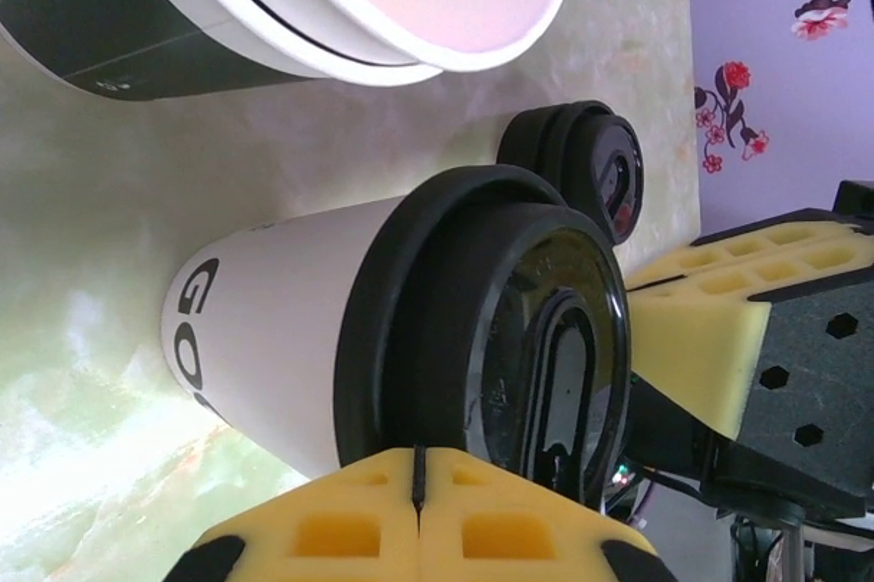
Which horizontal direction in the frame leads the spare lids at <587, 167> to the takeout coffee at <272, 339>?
left
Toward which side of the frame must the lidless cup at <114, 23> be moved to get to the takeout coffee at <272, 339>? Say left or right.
right
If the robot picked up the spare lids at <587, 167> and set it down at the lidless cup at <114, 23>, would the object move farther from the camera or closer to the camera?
closer
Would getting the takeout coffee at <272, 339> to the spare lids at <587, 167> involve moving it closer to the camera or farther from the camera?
farther
